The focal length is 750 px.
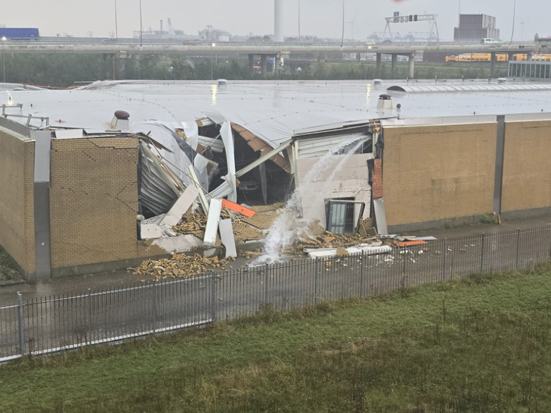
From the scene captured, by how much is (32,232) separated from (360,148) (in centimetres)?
1010

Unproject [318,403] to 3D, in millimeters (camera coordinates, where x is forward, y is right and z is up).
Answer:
(12477, 718, -3238)

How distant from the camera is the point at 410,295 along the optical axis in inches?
706

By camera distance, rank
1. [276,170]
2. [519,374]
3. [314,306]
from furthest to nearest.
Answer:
1. [276,170]
2. [314,306]
3. [519,374]

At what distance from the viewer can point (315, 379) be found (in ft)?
43.5

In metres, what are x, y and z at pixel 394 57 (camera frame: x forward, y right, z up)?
(75.66, 12.16, 15.23)

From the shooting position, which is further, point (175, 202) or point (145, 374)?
point (175, 202)

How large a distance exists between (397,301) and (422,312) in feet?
3.34

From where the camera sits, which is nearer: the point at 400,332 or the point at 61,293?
the point at 400,332

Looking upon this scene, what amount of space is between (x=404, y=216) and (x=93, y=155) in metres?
10.1

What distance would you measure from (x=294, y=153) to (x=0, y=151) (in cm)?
848

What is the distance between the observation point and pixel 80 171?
66.3 ft

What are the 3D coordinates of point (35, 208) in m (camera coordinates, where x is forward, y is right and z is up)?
(19.87, -6.03, -0.04)

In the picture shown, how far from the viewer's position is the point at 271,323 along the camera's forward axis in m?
16.2

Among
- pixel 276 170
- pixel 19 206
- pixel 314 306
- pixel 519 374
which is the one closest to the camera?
pixel 519 374

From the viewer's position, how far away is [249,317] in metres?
16.4

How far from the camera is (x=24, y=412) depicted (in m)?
12.5

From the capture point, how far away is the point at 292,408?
1230 centimetres

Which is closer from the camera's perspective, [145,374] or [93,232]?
[145,374]

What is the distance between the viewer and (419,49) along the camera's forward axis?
70.3 meters

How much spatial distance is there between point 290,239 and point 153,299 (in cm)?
701

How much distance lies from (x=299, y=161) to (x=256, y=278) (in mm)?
5368

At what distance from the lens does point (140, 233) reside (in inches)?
829
